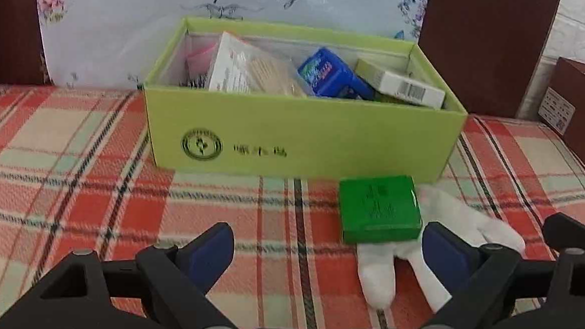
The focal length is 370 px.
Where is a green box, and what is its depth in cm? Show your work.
Location: (378, 208)
Opposite edges: (340, 212), (418, 207)
Apparent span = sqrt((418 - 340)^2 + (212 - 207)^2) = 78 px
Actual span: about 6.2 cm
Depth = focal length * actual span / apparent span = 370 * 6.2 / 78 = 29.4 cm
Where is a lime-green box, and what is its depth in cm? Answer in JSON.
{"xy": [203, 131], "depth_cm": 29.3}
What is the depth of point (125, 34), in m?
0.382
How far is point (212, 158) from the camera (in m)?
0.312
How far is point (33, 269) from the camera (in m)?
0.199
